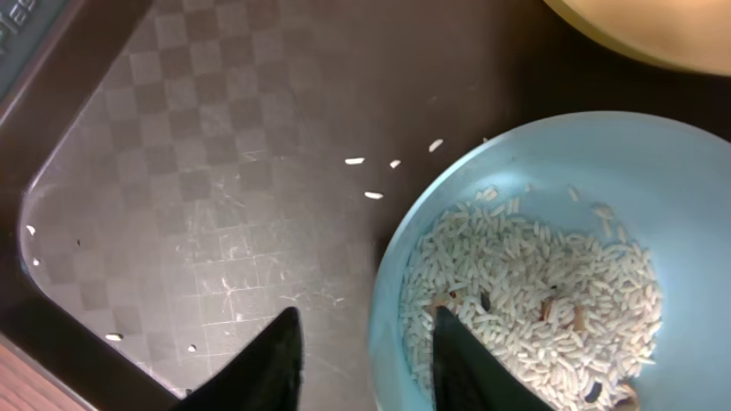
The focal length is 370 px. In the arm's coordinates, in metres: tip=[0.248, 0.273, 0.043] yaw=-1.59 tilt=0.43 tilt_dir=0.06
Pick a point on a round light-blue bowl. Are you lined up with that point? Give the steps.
Round light-blue bowl: at (604, 154)
Where the gripper would land: (367, 293)
Gap right in the image ≈ 0.071 m
Gap up in the image ≈ 0.049 m
Image right, in the arm's axes = (cos(yaw), sin(yaw)) = (cos(-1.59), sin(-1.59)) = (-0.019, -1.000)
Image up, in the arm's axes = (-sin(yaw), cos(yaw)) = (1.000, -0.019)
Move = gap right · image right + gap up · image up = 0.071 · (-0.019, -1.000) + 0.049 · (1.000, -0.019) = (0.048, -0.072) m
Goal = tip + move = (0.248, 0.273) + (0.048, -0.072) = (0.296, 0.201) m
Distance to move = √(0.048² + (-0.072)²) = 0.087 m
Lined up (within 0.02 m)? 0.087 ≥ 0.02, so no
